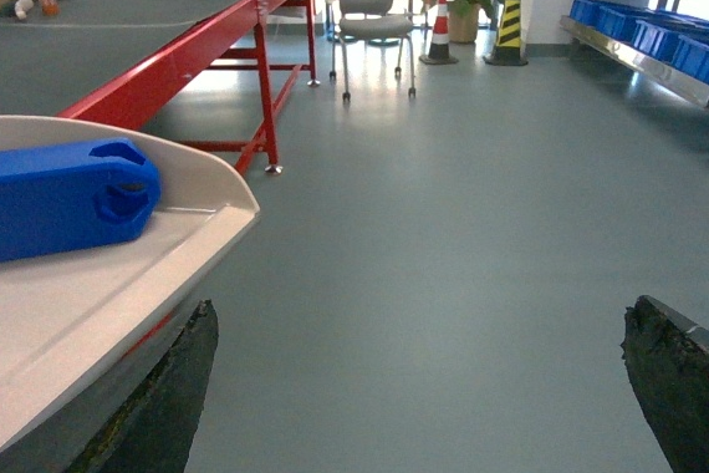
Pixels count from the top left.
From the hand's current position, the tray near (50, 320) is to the left.
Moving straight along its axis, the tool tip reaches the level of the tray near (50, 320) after 0.08 m.
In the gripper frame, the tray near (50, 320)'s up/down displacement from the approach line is 0.08 m down.
